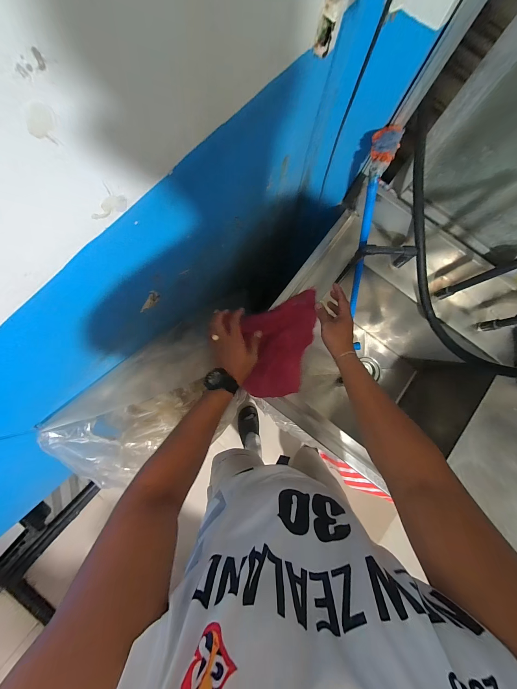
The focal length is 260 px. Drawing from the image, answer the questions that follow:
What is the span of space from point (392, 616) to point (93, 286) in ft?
1.685

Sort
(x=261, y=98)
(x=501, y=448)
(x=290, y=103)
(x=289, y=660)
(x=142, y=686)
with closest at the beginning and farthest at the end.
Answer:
1. (x=142, y=686)
2. (x=289, y=660)
3. (x=261, y=98)
4. (x=290, y=103)
5. (x=501, y=448)

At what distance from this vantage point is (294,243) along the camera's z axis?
1.063 meters

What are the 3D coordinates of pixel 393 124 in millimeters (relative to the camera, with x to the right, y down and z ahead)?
(292, -474, 557)

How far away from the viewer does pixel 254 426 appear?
142.5 centimetres

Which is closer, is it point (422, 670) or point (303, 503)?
point (422, 670)

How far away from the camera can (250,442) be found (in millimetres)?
1400

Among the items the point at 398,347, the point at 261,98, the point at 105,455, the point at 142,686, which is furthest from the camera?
the point at 398,347

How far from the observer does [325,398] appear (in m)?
1.177

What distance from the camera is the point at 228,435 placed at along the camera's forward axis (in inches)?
56.11

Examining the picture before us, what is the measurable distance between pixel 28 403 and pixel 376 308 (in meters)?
1.065

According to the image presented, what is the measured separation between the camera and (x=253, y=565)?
0.265m

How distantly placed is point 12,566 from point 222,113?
76.74 inches

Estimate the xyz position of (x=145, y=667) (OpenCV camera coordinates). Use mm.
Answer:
(-76, 218, 174)

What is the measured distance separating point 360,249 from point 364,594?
26.59 inches

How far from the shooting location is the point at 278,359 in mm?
682

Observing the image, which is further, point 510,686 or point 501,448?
point 501,448

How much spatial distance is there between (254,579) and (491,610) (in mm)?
224

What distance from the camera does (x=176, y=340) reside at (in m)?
0.718

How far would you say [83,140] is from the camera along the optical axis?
23.8cm

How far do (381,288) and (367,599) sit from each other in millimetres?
908

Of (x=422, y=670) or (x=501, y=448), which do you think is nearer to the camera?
(x=422, y=670)

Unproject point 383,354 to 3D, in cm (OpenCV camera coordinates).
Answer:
(52.2, 4.2, 108.3)
